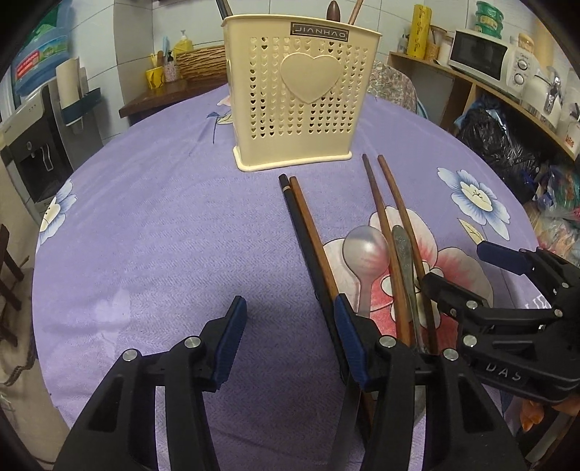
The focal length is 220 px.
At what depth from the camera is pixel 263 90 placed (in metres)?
0.153

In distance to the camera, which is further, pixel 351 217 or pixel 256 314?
pixel 351 217

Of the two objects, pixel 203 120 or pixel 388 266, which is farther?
pixel 203 120

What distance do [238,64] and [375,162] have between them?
0.620 feet

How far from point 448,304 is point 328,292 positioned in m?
0.076

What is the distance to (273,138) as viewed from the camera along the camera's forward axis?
0.197m

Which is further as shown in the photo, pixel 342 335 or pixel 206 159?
pixel 206 159

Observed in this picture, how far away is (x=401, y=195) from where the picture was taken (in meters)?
0.208

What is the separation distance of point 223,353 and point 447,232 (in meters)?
0.215

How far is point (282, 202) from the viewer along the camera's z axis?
188mm

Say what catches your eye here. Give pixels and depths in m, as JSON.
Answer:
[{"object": "cream holder", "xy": [297, 91], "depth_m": 0.161}, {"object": "purple cloth", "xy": [163, 236], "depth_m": 0.158}]

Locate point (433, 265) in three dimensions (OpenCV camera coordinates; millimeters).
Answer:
(117, 18, 155)

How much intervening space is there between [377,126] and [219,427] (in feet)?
1.391

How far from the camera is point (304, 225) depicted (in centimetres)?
16.9

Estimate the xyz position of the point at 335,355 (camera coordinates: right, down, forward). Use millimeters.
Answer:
(25, 63, 112)

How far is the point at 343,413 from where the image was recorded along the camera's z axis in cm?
9.0

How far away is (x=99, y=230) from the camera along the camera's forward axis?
157mm

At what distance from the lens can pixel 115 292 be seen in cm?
12.3
